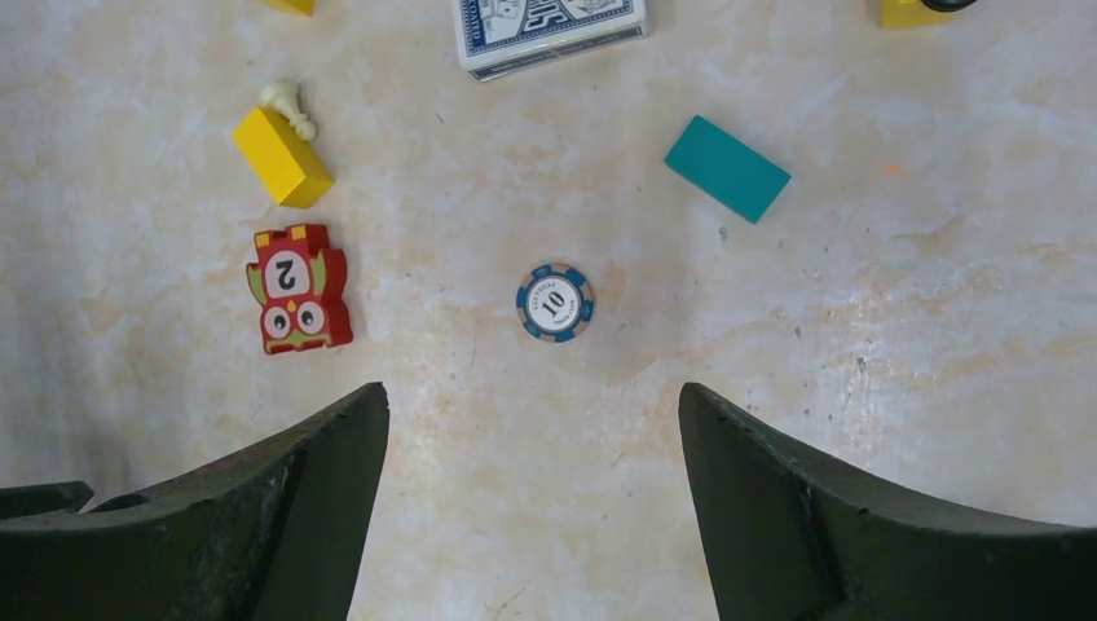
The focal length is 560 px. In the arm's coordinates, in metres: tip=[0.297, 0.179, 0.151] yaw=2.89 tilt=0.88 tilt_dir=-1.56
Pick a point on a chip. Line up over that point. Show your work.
Chip: pixel (554, 291)
Going straight down, the gripper lands at: (619, 347)
Gap right in the image ≈ -0.034 m
Gap up in the image ≈ 0.027 m
Image right, in the arm's axes = (cos(yaw), sin(yaw)) = (cos(2.89), sin(2.89)) = (-0.969, 0.249)
Image up, in the arm's axes = (-sin(yaw), cos(yaw)) = (-0.249, -0.969)
Move = gap right * image right + gap up * image up = -0.034 * (-0.969, 0.249) + 0.027 * (-0.249, -0.969) = (0.026, -0.035) m
Goal = tip + move = (0.297, 0.179) + (0.026, -0.035) = (0.323, 0.144) m
Distance to move = sqrt(0.026^2 + (-0.035)^2) = 0.044 m
Lined up before moving (within 0.02 m)? 0.044 >= 0.02, so no
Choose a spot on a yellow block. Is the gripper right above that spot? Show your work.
Yellow block: pixel (283, 161)
Going straight down, the gripper lands at: (619, 347)
Gap right in the image ≈ -0.176 m
Gap up in the image ≈ 0.096 m
Image right, in the arm's axes = (cos(yaw), sin(yaw)) = (cos(2.89), sin(2.89)) = (-0.969, 0.249)
Image up, in the arm's axes = (-sin(yaw), cos(yaw)) = (-0.249, -0.969)
Move = gap right * image right + gap up * image up = -0.176 * (-0.969, 0.249) + 0.096 * (-0.249, -0.969) = (0.147, -0.137) m
Goal = tip + move = (0.297, 0.179) + (0.147, -0.137) = (0.444, 0.042) m
Distance to move = sqrt(0.147^2 + (-0.137)^2) = 0.201 m
Lined up (within 0.02 m)? 0.201 >= 0.02, so no
